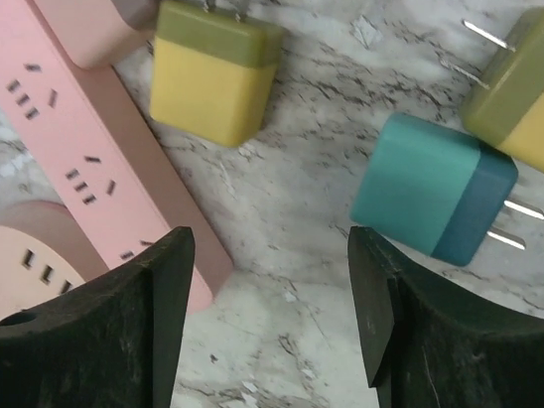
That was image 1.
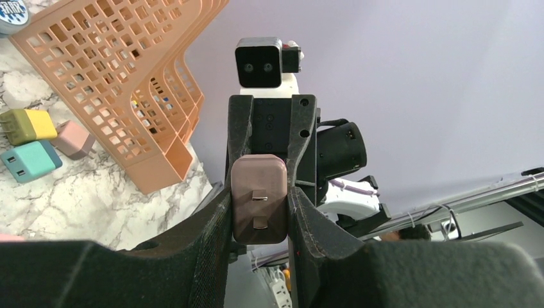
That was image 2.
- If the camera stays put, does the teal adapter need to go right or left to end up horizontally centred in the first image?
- left
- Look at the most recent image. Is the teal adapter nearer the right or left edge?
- left
